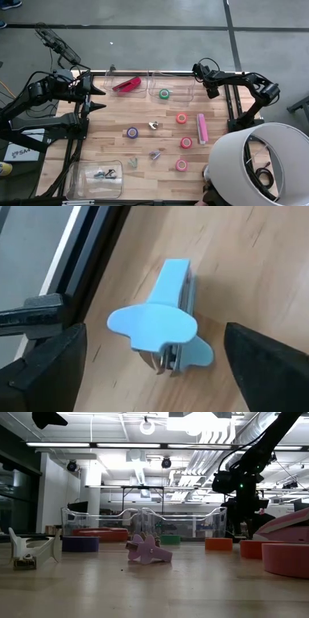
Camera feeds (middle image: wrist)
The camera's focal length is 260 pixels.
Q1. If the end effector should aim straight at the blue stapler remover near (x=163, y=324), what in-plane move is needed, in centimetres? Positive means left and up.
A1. (0.0, 0.7)

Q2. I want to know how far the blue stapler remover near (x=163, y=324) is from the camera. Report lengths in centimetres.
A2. 10.0

